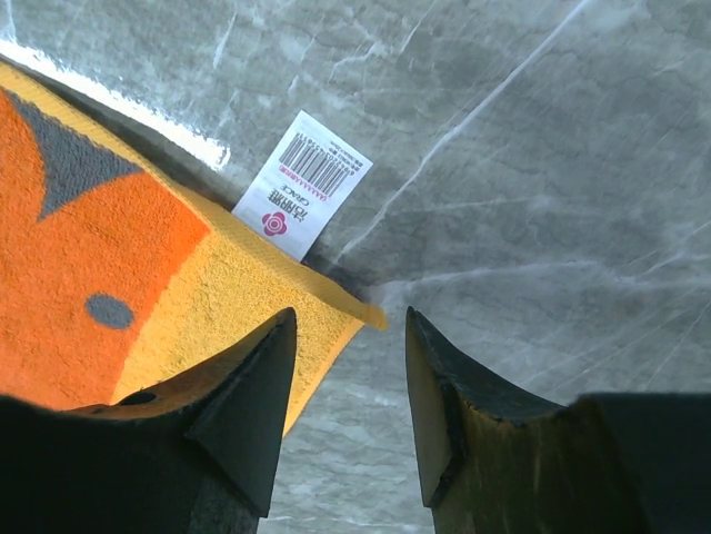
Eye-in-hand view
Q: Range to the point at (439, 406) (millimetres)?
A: 78 mm
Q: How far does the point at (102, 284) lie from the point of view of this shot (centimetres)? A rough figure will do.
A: 18 cm
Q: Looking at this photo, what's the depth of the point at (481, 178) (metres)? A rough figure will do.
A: 0.15 m
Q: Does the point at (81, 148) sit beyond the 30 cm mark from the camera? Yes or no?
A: no
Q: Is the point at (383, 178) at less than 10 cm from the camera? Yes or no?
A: no
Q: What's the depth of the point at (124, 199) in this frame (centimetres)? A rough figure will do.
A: 16 cm
